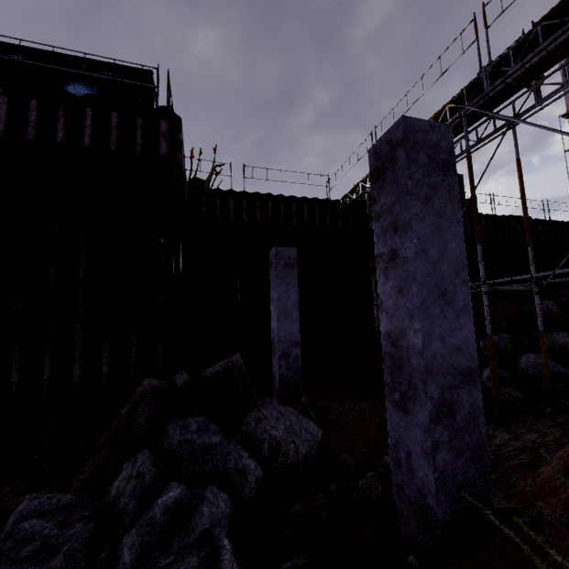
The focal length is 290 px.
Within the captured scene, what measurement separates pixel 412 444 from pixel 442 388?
0.61 metres

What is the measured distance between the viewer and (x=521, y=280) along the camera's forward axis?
49.6 ft

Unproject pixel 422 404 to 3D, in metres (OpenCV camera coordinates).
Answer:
(1.22, 1.05, 2.55)

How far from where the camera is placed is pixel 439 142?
2.93 metres

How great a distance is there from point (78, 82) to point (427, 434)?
1219 cm

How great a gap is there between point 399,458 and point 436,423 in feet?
2.12

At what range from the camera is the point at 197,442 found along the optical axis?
3.59 meters

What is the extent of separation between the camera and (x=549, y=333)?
34.9 ft

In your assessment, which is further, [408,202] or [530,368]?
[530,368]

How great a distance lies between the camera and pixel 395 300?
9.59 feet

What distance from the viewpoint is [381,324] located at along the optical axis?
314 centimetres

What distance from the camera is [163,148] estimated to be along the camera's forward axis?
6.80 m

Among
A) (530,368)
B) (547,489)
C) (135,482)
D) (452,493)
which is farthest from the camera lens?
(530,368)

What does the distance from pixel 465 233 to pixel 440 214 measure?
1389 cm

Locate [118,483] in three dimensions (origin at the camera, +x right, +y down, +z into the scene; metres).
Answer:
(-1.75, 2.10, 3.09)

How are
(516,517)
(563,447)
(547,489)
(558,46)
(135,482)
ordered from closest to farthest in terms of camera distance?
(516,517)
(135,482)
(547,489)
(563,447)
(558,46)

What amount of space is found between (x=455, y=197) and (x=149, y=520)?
4.15 metres

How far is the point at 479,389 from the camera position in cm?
267

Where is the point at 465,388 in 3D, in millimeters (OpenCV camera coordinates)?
(1642, 944, 2631)

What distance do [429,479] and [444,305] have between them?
1.50 m

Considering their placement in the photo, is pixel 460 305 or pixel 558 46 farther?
pixel 558 46

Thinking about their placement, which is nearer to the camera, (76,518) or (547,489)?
(76,518)

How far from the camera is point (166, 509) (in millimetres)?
2675
